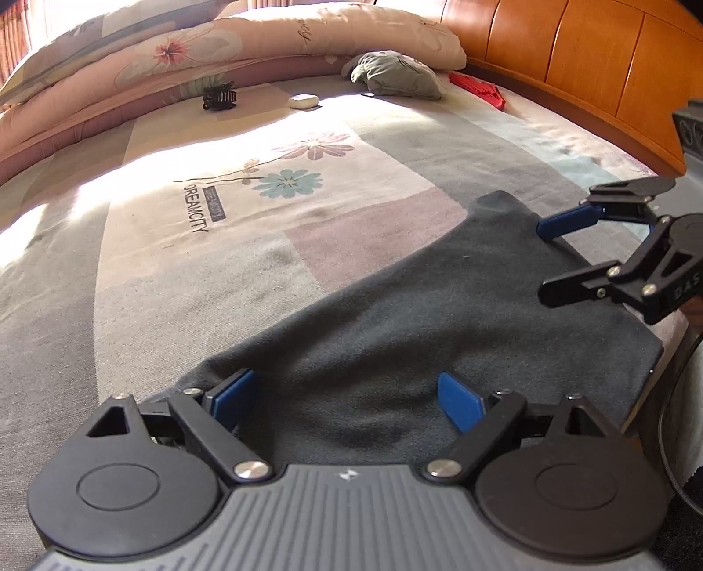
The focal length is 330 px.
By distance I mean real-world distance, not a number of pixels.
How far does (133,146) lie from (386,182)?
0.447m

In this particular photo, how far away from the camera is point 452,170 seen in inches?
14.28

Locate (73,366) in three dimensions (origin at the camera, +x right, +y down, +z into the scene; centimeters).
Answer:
(-19.9, 5.0, 17.1)

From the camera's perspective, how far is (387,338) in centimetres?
16.8

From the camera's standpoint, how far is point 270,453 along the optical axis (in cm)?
12.7

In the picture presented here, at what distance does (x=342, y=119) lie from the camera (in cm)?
47.1

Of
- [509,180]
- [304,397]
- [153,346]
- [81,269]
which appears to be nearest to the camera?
[304,397]

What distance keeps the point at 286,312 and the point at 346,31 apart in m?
0.826

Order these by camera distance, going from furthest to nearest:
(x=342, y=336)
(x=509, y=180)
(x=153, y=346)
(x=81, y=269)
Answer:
(x=509, y=180) > (x=81, y=269) > (x=153, y=346) > (x=342, y=336)

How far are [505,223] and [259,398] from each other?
224 mm

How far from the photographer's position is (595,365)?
164 mm

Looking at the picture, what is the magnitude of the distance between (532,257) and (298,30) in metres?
0.768

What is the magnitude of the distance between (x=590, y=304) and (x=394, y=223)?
0.592 ft

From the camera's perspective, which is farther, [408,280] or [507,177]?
[507,177]

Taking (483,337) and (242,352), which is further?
(483,337)

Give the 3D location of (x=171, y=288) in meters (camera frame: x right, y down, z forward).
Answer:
(-0.134, -0.006, 0.223)

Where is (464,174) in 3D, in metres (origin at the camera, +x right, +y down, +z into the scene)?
(0.139, -0.146, 0.356)

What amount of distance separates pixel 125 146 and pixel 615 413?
72.4 centimetres

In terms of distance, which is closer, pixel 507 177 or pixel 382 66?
pixel 507 177

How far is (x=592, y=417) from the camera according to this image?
0.235 feet

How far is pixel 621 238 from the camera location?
0.981ft

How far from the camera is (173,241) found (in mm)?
261

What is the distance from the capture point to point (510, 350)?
0.171m
